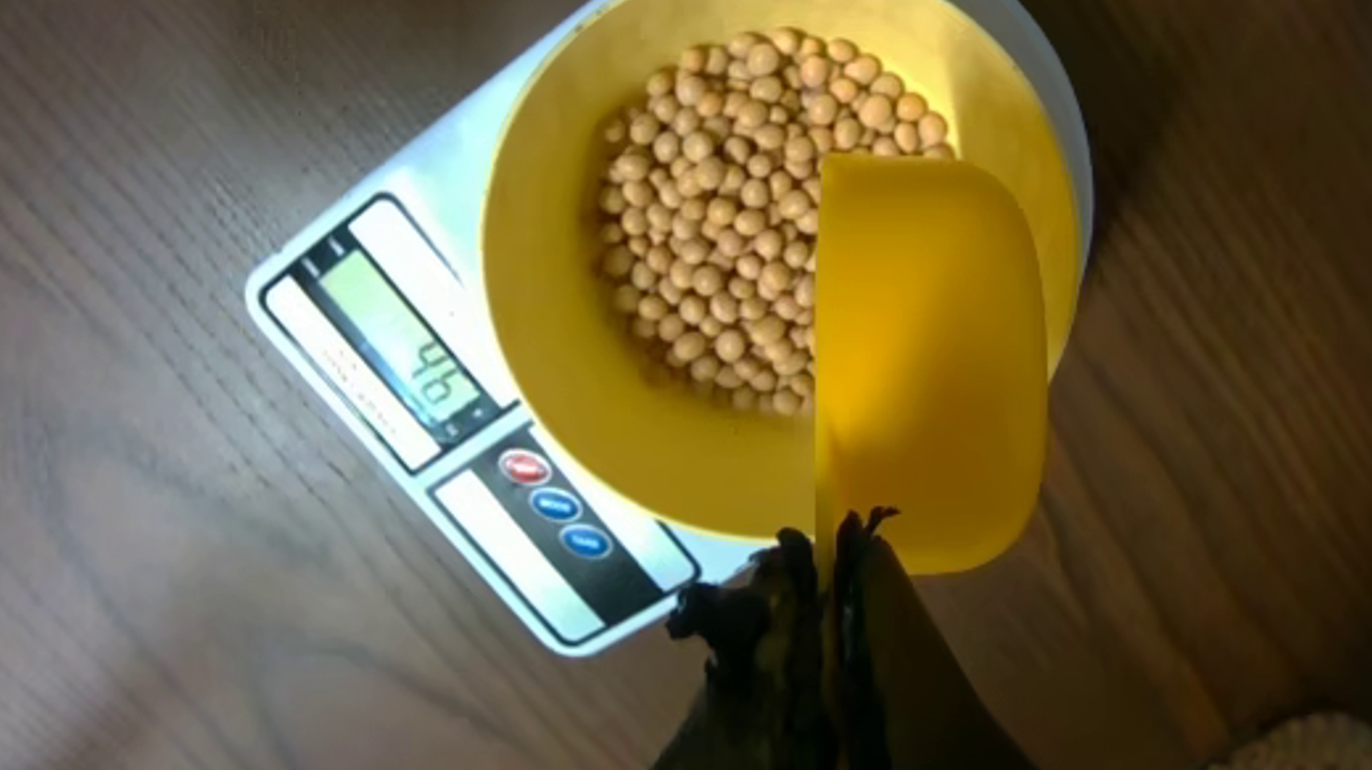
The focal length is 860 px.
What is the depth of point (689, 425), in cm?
20.7
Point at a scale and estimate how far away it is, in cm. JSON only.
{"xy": [365, 301], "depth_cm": 23.6}
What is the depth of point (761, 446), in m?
0.208
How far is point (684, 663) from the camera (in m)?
0.287
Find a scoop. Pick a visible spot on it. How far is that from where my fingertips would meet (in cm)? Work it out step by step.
Where the fingertips would meet: pixel (797, 613), depth ~ 9.5 cm
Scoop: pixel (927, 317), depth ~ 12.0 cm
Ahead = object depth - fingertip depth = 12.0 - 9.5 = 2.5 cm
Right of the fingertips ~ 1.8 cm
Down from the fingertips ~ -3.2 cm
Distance = sqrt(ahead**2 + right**2 + down**2) = sqrt(2.5**2 + 1.8**2 + (-3.2)**2) = 4.4 cm
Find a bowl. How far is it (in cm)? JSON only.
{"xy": [711, 462], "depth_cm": 20.0}
